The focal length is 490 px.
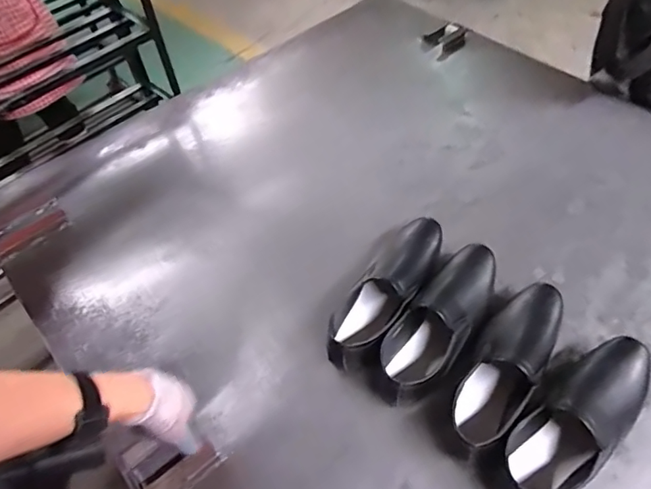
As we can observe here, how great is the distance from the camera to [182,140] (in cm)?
108.3

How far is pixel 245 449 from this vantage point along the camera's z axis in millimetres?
682

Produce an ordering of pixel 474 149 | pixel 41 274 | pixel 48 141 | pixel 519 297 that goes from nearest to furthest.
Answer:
pixel 519 297
pixel 41 274
pixel 474 149
pixel 48 141

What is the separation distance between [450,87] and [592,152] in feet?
1.263

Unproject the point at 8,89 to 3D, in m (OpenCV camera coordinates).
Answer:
(-0.785, -0.383, 1.218)

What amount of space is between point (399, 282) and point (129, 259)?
48.4cm

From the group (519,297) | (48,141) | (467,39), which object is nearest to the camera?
(519,297)

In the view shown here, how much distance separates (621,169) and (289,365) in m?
0.688

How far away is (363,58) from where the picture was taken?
121.3cm

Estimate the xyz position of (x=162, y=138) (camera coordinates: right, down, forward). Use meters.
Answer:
(-0.362, -0.235, 1.094)

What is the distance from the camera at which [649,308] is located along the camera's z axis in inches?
28.27

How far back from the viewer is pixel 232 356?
77.5cm

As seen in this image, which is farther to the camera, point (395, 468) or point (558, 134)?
point (558, 134)

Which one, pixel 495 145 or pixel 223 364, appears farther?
pixel 495 145

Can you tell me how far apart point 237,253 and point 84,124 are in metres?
0.957

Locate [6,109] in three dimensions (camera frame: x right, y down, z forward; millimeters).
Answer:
(-780, -330, 1203)

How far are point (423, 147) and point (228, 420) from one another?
2.203ft

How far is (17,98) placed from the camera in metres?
1.190

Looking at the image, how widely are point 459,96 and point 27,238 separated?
0.977m

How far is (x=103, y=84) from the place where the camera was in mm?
2067

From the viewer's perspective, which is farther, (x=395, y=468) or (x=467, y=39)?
(x=467, y=39)

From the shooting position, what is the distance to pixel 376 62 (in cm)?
121.3

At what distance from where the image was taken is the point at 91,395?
49.0 centimetres
